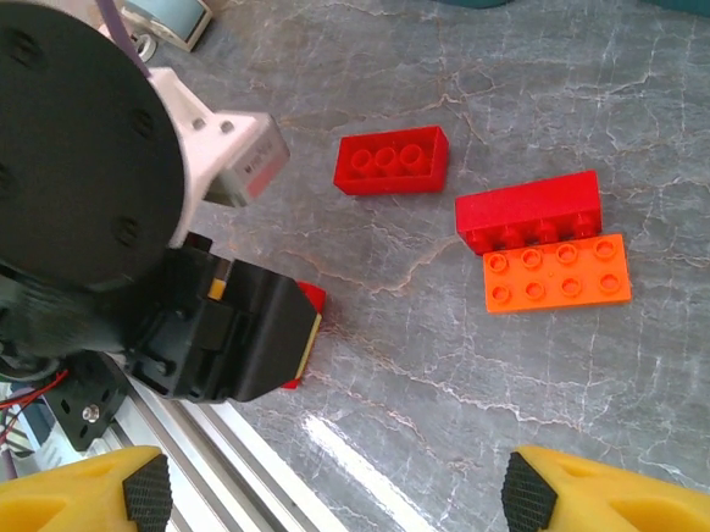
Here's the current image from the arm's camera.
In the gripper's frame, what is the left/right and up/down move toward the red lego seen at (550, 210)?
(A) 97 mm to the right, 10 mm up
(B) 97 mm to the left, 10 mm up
A
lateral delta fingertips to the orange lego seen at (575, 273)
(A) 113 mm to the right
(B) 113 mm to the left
A
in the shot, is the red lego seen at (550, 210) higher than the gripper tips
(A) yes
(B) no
A
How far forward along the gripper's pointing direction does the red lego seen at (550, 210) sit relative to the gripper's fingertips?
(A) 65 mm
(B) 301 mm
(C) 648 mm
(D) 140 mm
D
